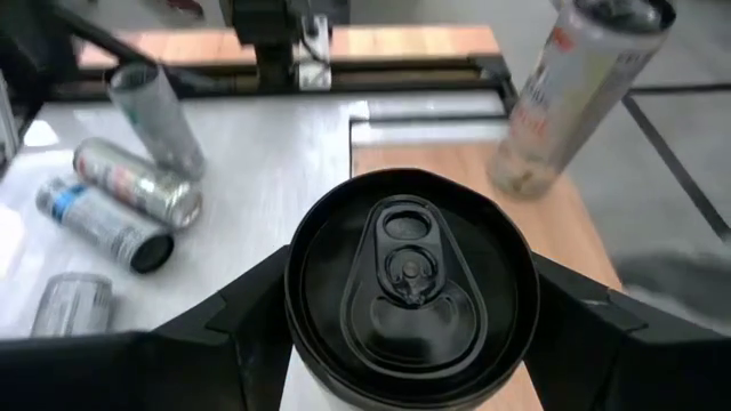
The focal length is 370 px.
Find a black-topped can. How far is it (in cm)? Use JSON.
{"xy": [412, 277], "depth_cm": 7.9}
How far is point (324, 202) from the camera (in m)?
0.088
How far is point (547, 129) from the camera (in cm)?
25.6
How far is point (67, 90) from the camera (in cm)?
56.5
